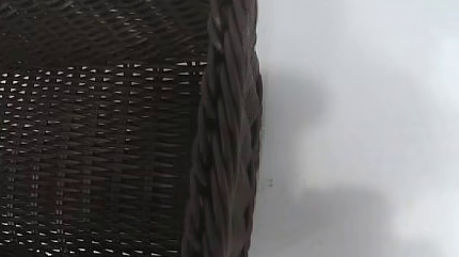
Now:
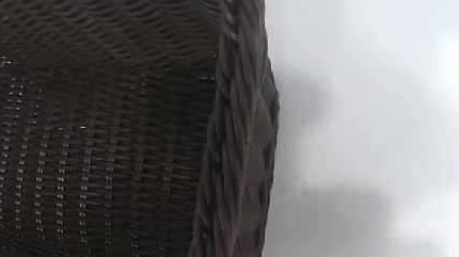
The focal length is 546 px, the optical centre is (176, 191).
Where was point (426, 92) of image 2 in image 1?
[426, 92]
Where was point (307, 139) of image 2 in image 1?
[306, 139]
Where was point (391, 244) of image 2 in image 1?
[390, 246]
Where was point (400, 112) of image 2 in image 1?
[400, 112]
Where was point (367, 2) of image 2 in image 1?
[367, 1]
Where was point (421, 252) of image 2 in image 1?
[420, 253]
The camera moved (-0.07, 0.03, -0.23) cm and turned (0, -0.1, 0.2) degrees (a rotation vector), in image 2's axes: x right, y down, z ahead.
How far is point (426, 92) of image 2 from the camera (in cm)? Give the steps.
Match in image 1: (426, 92)
Lens distortion: small
With the camera's turn undone = (426, 92) rotated by (0, 0.1, -0.2) degrees = (427, 91)
Disparity in x = 427 - 426 = 1 px, too small to triangulate
Estimated depth ≈ 25.5 cm
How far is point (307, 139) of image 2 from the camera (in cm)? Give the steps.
Match in image 1: (306, 139)
Lens distortion: small
With the camera's turn undone = (306, 139) rotated by (0, 0.1, -0.2) degrees = (307, 139)
Disparity in x = 307 - 307 = 0 px, too small to triangulate
Estimated depth ≈ 28.1 cm
